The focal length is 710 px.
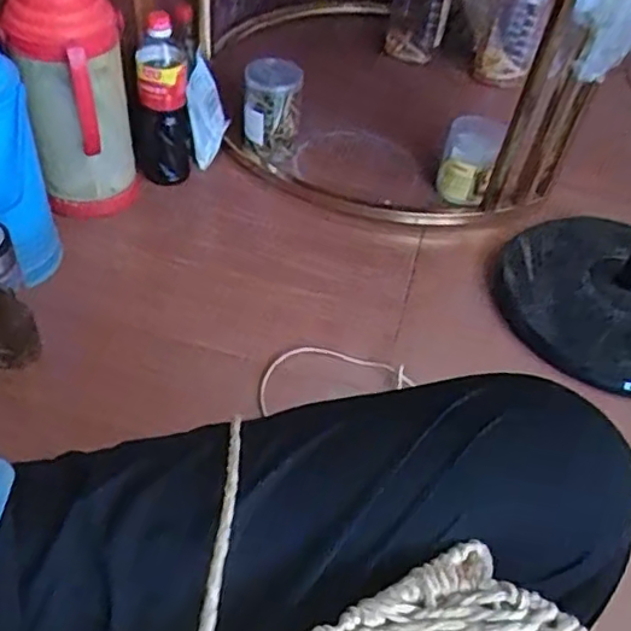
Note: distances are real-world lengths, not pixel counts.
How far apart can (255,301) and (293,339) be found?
8.9 cm

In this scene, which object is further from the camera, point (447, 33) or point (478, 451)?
point (447, 33)

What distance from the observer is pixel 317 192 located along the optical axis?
1.177 m

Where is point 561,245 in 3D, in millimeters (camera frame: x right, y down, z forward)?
(390, -110, 1143)

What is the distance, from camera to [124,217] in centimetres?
114.3

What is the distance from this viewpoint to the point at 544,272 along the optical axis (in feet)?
3.622

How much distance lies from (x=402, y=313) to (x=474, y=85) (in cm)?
75.4

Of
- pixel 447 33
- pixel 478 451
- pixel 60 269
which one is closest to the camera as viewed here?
pixel 478 451

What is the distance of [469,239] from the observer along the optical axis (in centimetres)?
119.7

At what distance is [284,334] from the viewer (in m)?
1.009

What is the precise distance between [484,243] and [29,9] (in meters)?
0.747

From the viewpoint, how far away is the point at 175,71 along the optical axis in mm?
1043

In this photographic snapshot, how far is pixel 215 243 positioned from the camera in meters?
1.120

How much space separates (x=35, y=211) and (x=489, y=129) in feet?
2.485

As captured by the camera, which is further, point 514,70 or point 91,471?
point 514,70

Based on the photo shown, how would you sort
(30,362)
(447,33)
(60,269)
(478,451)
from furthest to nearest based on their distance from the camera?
(447,33) > (60,269) > (30,362) > (478,451)

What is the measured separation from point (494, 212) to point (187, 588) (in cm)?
104.2

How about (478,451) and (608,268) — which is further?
(608,268)

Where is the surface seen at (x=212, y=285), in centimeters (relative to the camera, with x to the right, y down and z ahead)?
(-15.4, -4.5, 106.3)

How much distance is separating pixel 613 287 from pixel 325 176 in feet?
1.690

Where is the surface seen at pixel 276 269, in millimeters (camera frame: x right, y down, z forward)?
(-59, -69, 1082)

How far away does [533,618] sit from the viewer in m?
0.273

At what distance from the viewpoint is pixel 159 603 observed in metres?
0.299
